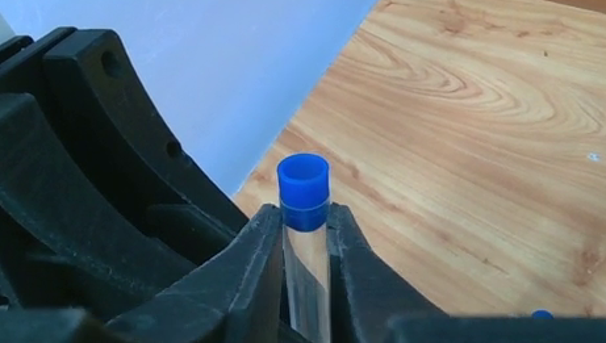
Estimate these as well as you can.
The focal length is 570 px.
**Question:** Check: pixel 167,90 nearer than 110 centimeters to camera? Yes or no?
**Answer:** Yes.

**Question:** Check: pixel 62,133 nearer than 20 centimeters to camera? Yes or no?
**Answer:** Yes.

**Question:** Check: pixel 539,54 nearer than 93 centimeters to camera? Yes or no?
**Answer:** Yes.

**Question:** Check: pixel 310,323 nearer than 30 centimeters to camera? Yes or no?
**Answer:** Yes.

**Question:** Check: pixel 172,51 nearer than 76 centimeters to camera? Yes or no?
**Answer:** Yes.

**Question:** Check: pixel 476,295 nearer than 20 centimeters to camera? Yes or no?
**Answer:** No.

